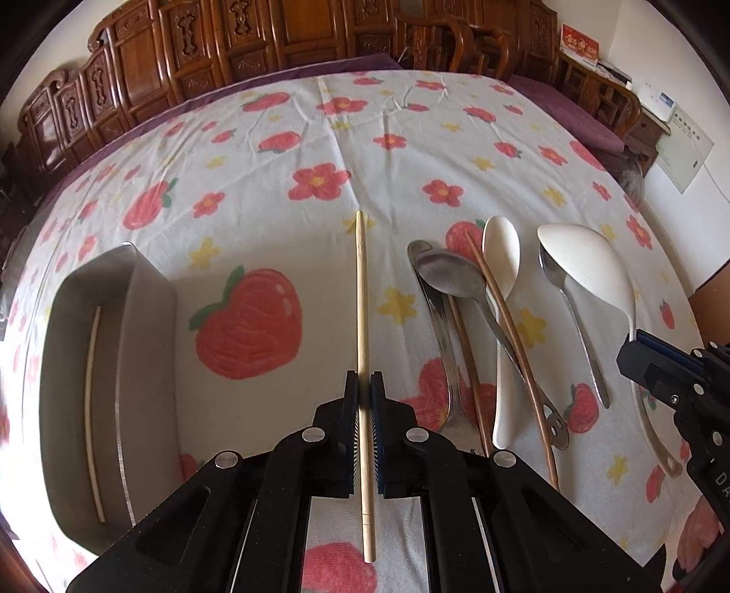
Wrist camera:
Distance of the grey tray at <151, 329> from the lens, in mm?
139 mm from the camera.
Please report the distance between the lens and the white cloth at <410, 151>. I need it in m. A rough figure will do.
Approximately 0.25 m.
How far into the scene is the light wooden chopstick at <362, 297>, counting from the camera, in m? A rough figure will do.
I'd say 0.16 m.
